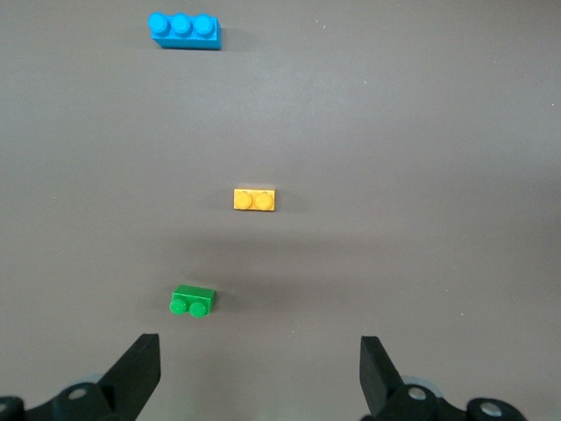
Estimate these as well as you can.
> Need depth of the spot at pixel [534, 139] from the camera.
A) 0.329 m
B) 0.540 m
B
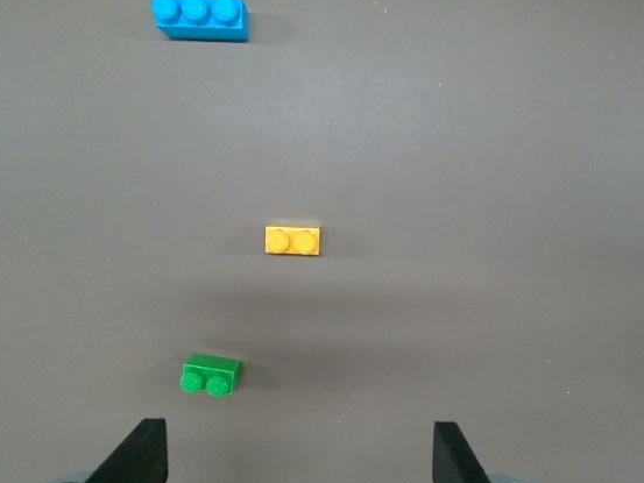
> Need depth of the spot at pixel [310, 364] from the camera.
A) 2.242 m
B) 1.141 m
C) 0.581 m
C
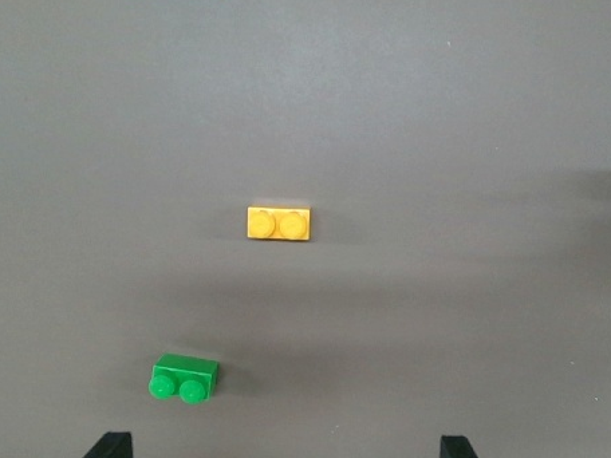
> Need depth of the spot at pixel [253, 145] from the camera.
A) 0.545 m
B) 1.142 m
A
